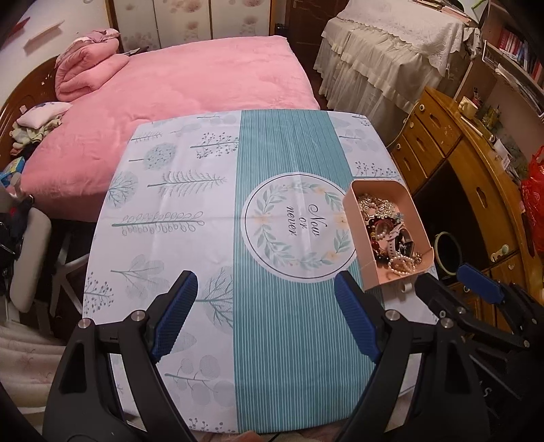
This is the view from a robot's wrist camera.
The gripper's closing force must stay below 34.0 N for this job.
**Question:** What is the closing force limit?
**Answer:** The closing force limit is 34.0 N.

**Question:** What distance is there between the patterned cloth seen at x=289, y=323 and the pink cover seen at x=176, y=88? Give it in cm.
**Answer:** Approximately 106.3 centimetres.

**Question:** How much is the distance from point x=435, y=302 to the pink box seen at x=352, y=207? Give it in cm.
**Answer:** Approximately 24.3 centimetres.

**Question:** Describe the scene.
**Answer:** A table with a leaf-patterned covering stands in a furnished room, with an open box of jewellery-like items at its right side. Behind it is a bed with a pink cover, and a wooden chest of drawers is on the right. Black gripper fingers reach in from the lower edge and sides.

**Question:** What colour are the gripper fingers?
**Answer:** Black.

